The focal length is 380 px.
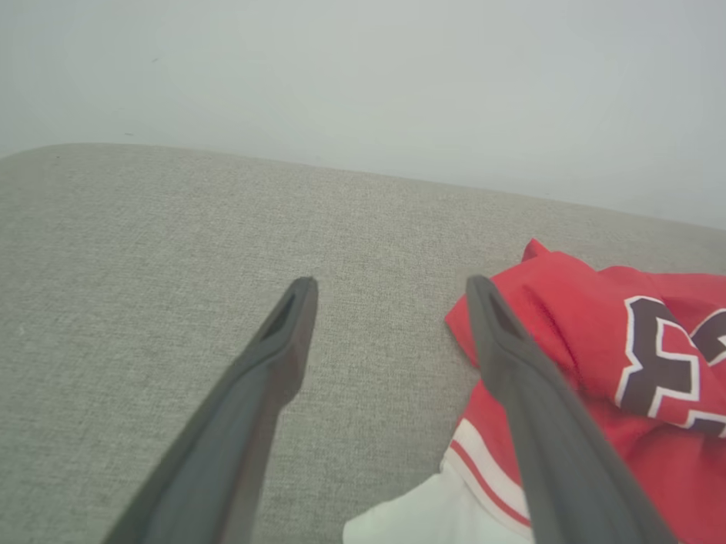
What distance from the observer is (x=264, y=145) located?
1.843ft

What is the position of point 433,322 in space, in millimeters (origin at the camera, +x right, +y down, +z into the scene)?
(42, 31, 227)

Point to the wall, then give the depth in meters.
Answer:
[407, 74], 0.479 meters

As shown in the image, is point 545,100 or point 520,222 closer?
point 520,222

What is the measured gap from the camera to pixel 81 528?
14.6cm

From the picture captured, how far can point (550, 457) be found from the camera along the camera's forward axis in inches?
2.25

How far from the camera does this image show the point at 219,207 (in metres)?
0.31

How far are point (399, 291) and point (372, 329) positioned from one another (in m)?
0.04

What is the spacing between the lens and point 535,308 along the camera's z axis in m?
0.17

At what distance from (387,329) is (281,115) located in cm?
42.0

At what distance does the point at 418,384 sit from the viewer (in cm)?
19.5

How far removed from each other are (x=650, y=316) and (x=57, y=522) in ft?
0.84

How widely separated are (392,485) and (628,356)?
11.6cm

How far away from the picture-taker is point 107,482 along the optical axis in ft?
0.52

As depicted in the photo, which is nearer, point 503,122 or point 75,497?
point 75,497

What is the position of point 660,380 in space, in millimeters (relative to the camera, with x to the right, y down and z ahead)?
(124, 46, 144)

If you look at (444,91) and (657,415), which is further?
(444,91)

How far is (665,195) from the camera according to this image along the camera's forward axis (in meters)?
0.54
